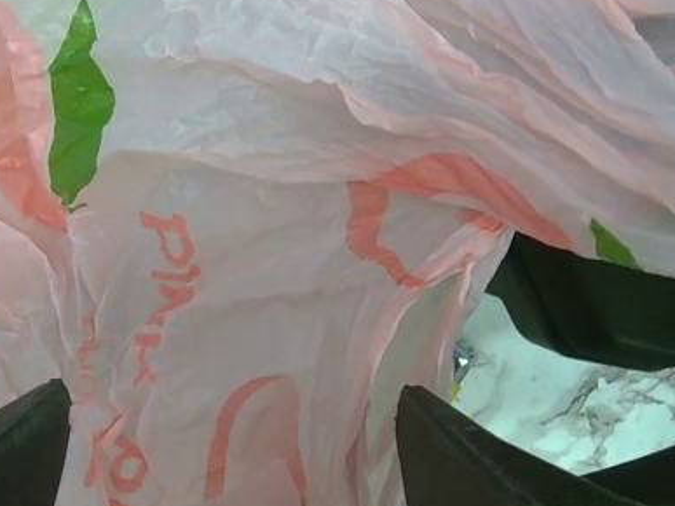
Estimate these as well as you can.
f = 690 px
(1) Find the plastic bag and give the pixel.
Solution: x=274, y=205
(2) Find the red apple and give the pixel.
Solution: I'd need a view that shows the red apple, and this one doesn't.
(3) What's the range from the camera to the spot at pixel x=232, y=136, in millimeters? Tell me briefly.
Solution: Around 153 mm.
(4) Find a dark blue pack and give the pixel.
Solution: I don't see the dark blue pack anywhere in the frame.
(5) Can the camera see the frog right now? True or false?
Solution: false
